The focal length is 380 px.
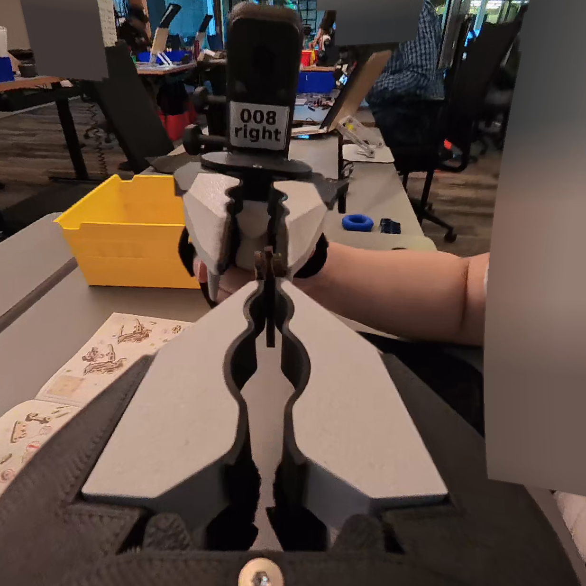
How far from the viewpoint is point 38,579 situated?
50 millimetres

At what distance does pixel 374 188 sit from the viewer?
1.063 metres

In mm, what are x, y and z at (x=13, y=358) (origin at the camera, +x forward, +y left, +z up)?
(407, 312, -75)

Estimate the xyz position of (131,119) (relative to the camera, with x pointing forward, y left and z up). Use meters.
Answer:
(1.212, 0.509, 0.535)

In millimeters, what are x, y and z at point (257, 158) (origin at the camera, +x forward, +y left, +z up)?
(264, 24, 89)

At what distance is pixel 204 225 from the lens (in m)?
0.163

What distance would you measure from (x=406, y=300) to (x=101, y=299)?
0.397 meters

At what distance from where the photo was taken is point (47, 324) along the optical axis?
462 mm

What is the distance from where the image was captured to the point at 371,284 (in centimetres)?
36.9

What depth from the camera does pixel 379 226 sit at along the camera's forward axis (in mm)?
834

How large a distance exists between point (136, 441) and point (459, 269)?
14.85 inches

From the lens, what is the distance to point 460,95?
203.4 centimetres

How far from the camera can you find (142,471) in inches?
2.57

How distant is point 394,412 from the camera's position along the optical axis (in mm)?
79
